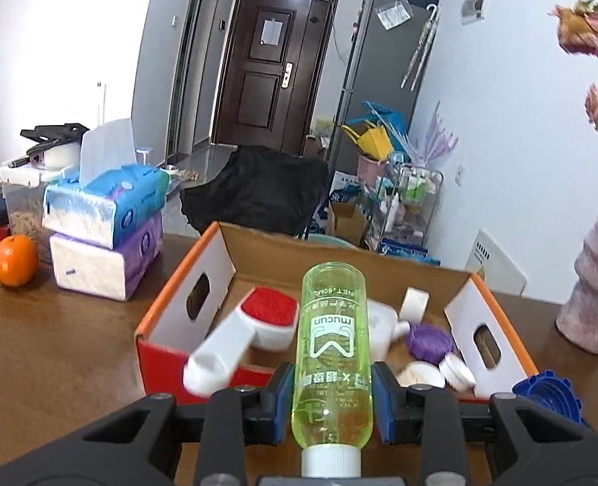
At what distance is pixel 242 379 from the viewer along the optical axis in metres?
0.24

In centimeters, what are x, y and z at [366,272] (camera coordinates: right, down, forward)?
(8.0, 3.5, 45.2)

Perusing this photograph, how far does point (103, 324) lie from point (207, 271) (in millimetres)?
122

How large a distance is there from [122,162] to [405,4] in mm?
2745

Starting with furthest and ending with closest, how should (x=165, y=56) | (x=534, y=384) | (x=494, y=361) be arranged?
(x=165, y=56) > (x=494, y=361) > (x=534, y=384)

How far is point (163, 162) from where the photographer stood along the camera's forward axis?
10.524ft

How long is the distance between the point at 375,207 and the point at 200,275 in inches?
75.54

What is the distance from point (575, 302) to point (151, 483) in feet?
1.96

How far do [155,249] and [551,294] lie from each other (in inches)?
38.87

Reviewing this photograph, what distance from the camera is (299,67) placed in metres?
4.13

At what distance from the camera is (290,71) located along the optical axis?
415.0cm

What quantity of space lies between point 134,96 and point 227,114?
2137mm

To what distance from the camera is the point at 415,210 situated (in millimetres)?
1900

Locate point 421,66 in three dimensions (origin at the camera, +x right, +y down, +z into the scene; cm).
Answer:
(87.3, -132.9, 255.2)

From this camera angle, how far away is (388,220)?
6.461ft

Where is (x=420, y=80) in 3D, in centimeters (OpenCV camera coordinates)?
(87.5, -122.7, 260.3)

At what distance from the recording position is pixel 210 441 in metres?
0.07

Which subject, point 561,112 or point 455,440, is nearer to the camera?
point 455,440

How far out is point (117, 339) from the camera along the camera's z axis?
0.33 meters

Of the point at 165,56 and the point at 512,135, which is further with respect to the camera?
the point at 165,56

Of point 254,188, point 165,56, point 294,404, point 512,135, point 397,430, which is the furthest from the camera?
point 165,56

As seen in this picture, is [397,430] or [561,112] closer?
[397,430]

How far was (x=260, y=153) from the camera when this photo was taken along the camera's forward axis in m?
1.68
